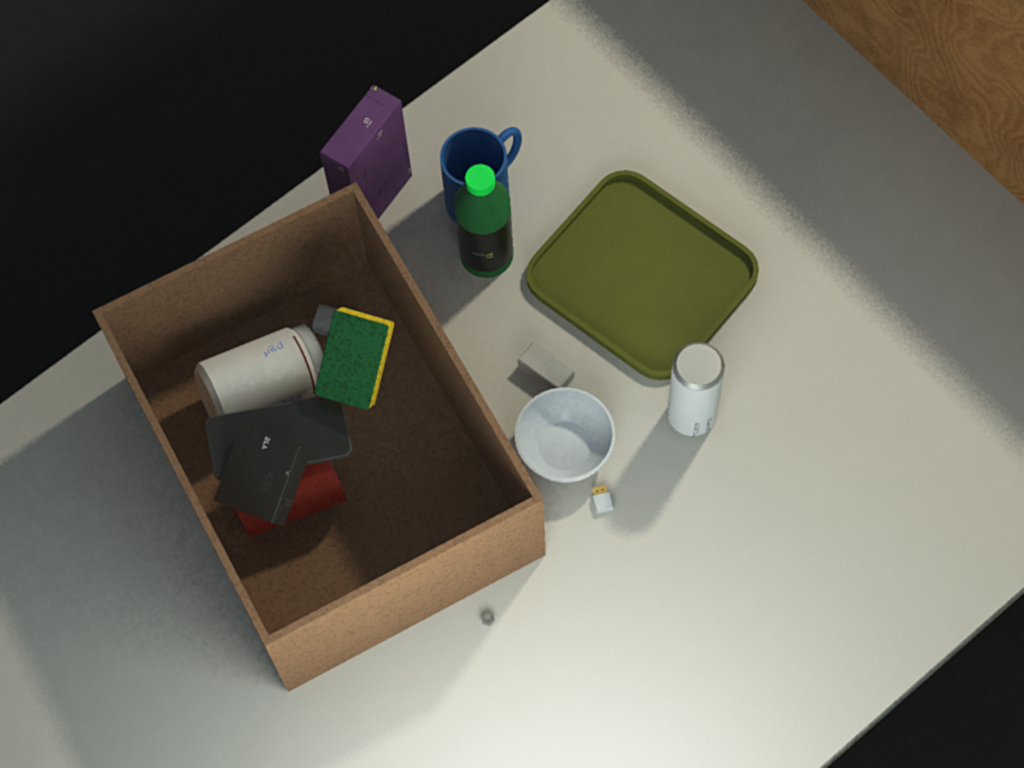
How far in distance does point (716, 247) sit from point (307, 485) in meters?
0.53

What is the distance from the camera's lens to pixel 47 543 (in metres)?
2.17

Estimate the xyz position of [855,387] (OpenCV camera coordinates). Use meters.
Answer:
(0.369, 0.004, 2.209)

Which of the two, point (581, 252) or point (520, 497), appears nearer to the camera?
point (520, 497)

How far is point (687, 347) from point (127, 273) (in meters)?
0.90

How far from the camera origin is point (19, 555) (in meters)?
2.16

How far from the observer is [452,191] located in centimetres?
223.1

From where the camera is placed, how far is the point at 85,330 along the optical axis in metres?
2.71

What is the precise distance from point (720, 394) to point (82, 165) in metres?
0.82

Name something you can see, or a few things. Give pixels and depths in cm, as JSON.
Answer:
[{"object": "bottle", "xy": [484, 223], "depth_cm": 215.7}, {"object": "bowl", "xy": [564, 434], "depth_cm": 219.3}]

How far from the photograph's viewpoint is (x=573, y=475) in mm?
2165

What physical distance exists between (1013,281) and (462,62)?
94.1 cm

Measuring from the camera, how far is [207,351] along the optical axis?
2.24 metres

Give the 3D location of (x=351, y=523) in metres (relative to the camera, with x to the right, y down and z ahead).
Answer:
(-0.169, 0.147, 2.161)

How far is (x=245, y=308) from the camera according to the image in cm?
222.5

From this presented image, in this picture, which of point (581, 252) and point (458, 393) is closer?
point (458, 393)

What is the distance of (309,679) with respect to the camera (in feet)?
6.87

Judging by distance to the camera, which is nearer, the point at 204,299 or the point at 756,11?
the point at 204,299
